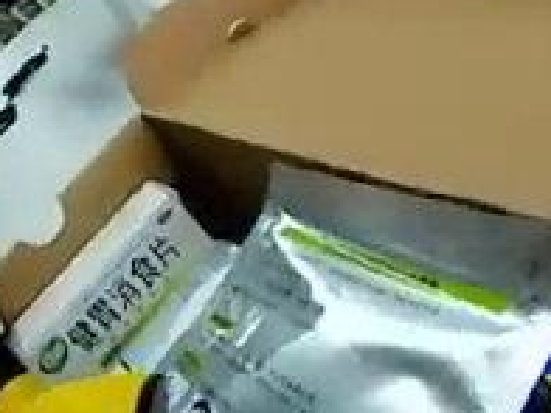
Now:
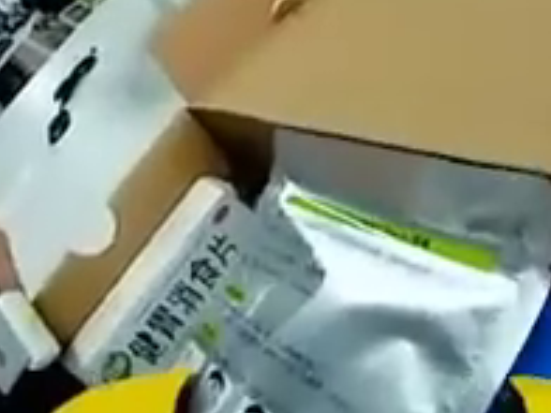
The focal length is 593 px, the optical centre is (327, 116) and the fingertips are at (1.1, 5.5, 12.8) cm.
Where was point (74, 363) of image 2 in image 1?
[16, 344]
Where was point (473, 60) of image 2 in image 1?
[413, 95]
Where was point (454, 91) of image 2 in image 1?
[392, 121]
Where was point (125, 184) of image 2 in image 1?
[76, 181]
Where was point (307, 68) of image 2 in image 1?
[259, 90]
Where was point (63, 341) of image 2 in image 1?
[7, 321]
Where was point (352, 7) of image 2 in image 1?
[305, 36]
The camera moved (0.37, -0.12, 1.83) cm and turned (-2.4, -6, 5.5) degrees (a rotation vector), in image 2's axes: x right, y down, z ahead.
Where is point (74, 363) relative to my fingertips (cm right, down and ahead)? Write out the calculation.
In image 1: (16, 344)
Lens distortion: too large to triangulate
Depth by eye ≈ 22.7 cm
Right of the camera ≈ -11.1 cm
Down from the camera ≈ 10.9 cm
Offset = (right, down, depth) − fingertips = (-11.1, 10.9, 22.7) − (1.1, 5.5, 12.8) = (-12.2, 5.4, 9.9) cm
Between the fingers? no
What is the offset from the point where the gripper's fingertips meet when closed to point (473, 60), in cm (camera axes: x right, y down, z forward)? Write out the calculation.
In image 1: (413, 95)
Lens distortion: small
With the camera's turn undone = (413, 95) rotated by (2.4, 6, -5.5) degrees = (474, 58)
Shift in y = 58 − 60 = -2 px, too small to triangulate
Depth by eye ≈ 17.3 cm
Right of the camera ≈ 4.4 cm
Down from the camera ≈ -1.7 cm
Offset = (right, down, depth) − fingertips = (4.4, -1.7, 17.3) − (1.1, 5.5, 12.8) = (3.3, -7.2, 4.5) cm
Between the fingers? no
